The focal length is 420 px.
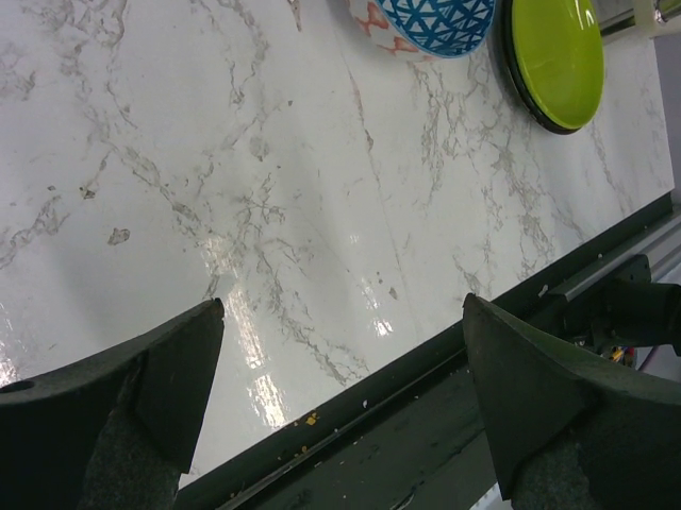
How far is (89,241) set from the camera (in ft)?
0.666

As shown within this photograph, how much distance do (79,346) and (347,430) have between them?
0.175 meters

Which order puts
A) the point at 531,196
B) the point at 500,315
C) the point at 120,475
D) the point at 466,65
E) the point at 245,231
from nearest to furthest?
1. the point at 120,475
2. the point at 500,315
3. the point at 245,231
4. the point at 466,65
5. the point at 531,196

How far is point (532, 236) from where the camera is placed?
0.400 metres

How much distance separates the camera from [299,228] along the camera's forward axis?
0.870ft

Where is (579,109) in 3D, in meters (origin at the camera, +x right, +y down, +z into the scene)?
(0.227, -0.144, 0.404)

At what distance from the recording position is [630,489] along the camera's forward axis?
0.065m

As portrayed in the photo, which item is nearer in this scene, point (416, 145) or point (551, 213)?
point (416, 145)

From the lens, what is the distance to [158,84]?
0.220m

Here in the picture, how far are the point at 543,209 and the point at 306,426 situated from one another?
0.303 meters

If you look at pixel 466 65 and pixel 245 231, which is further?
pixel 466 65

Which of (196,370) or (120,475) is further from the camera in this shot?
(196,370)

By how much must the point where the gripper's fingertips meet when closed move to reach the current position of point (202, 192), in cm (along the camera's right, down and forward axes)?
(-7.9, -5.4, 8.3)

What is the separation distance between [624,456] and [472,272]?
0.297 m

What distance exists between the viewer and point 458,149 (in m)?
0.344

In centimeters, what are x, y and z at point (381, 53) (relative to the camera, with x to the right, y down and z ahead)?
(2.5, -14.8, 30.2)

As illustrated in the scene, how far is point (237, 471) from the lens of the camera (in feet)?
0.803

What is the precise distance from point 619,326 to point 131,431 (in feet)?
1.596

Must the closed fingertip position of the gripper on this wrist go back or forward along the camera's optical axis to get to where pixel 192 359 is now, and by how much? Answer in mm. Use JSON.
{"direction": "back", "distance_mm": 30}

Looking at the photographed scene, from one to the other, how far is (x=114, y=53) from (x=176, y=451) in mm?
198

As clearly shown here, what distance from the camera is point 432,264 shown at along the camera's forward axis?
328 mm

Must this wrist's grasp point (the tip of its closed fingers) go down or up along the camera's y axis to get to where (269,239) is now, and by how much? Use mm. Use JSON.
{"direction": "up", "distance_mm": 29}

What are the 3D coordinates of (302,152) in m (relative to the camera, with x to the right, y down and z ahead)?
(-0.028, -0.067, 0.267)

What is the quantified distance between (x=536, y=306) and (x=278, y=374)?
10.92 inches

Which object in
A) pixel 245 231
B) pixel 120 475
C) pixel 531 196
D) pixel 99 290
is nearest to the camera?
pixel 120 475

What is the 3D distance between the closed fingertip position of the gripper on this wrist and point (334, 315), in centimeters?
13.1

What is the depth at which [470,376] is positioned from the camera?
13.73 inches
